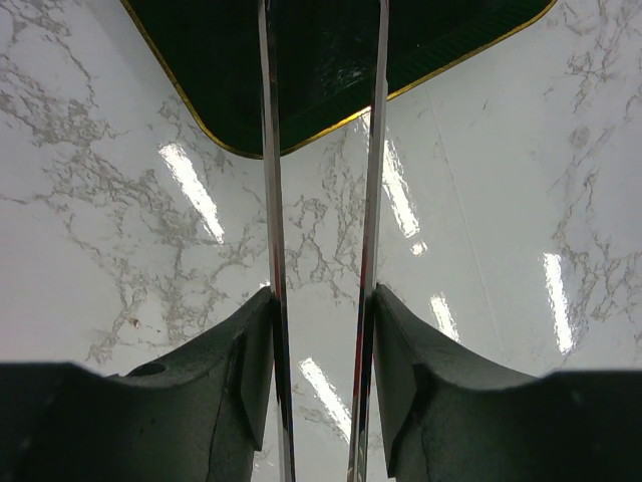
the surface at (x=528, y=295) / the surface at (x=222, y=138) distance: 22.8 centimeters
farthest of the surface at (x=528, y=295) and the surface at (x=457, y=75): The surface at (x=528, y=295)
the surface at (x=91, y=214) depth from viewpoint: 19.7 centimeters
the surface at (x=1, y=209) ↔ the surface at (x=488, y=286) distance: 28.0 centimeters
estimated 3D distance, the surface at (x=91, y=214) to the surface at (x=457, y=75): 20.0 centimeters
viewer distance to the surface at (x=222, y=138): 17.2 centimeters
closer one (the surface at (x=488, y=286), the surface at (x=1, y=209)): The surface at (x=1, y=209)
